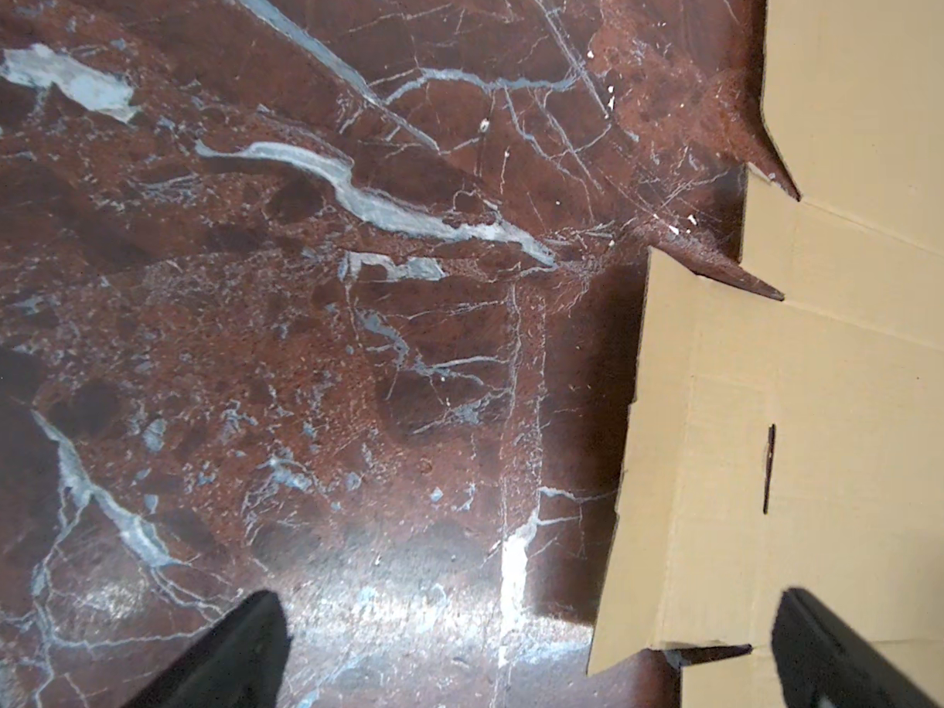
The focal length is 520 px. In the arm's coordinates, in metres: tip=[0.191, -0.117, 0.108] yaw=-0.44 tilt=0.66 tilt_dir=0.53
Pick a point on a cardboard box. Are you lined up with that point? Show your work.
Cardboard box: pixel (849, 463)
Spot straight below the gripper: (417, 489)
Error right in the image ≈ 0.217 m
Error up in the image ≈ -0.007 m (as if seen from straight overhead; perspective puts the point's pixel above the landing spot)
Image right, in the arm's axes = (cos(yaw), sin(yaw)) = (cos(-0.44), sin(-0.44)) = (0.905, -0.426)
Image up, in the arm's axes = (-sin(yaw), cos(yaw)) = (0.426, 0.905)
Move = error right × image right + error up × image up = 0.217 × (0.905, -0.426) + (-0.007) × (0.426, 0.905) = (0.193, -0.099) m
Goal = tip + move = (0.191, -0.117) + (0.193, -0.099) = (0.384, -0.216) m
Length of the move = √(0.193² + (-0.099)²) = 0.217 m
Lined up (within 0.02 m)? 0.217 ≥ 0.02, so no
